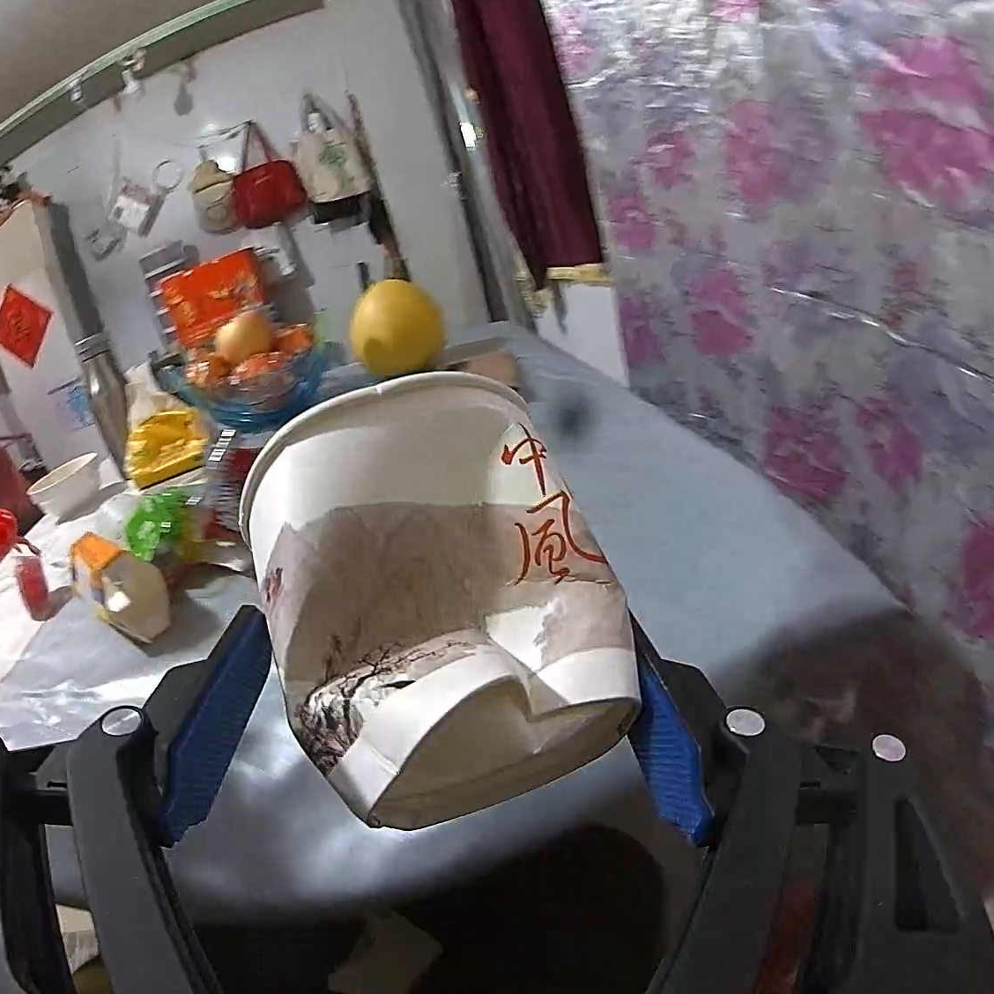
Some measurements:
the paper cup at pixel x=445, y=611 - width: 2.6 in.
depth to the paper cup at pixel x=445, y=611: 3.9 in.
